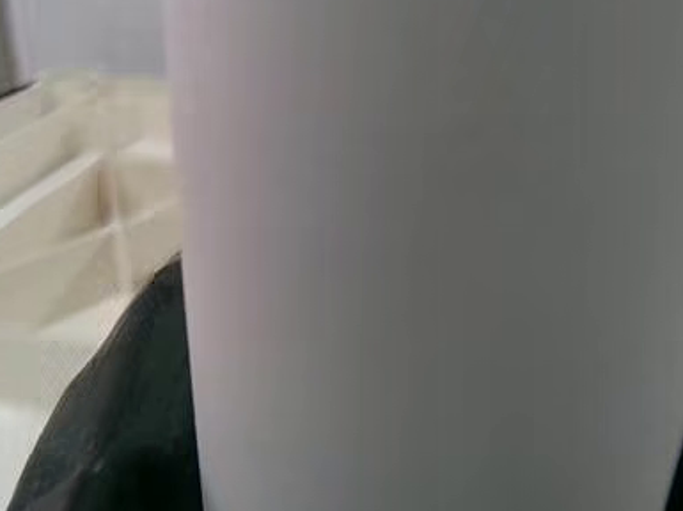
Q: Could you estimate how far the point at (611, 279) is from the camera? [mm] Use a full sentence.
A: The point at (611, 279) appears at a camera distance of 57 mm.
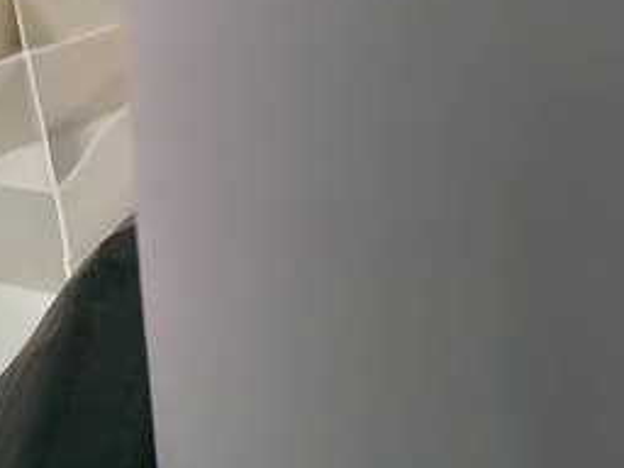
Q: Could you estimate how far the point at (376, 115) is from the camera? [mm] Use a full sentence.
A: The point at (376, 115) appears at a camera distance of 53 mm.
